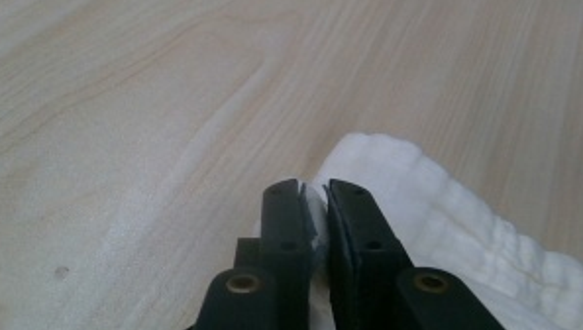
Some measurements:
d(the cloth at 485,248, the spot at 103,317) (inches) = 4
farther from camera (the spot at 57,63 vs the spot at 354,197) = spot at 57,63
the spot at 428,207 camera range (inches) = 5
range the spot at 57,63 to the spot at 428,207 (inches) = 5
